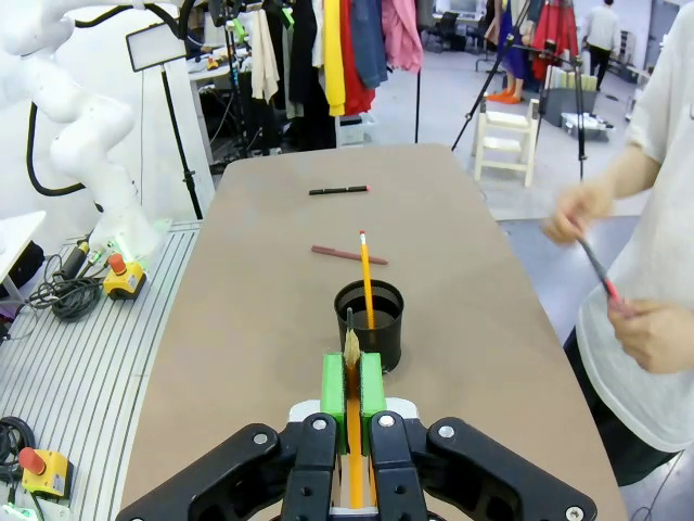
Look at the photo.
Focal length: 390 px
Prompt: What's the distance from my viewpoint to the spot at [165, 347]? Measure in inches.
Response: 21.9 inches

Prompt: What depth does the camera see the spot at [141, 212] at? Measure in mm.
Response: 910 millimetres

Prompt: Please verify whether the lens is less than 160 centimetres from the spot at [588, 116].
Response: no

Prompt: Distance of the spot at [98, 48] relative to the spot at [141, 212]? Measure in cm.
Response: 98.2 centimetres

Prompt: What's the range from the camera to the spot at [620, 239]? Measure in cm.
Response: 220.8 centimetres

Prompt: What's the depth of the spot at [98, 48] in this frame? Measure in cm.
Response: 121.7 centimetres

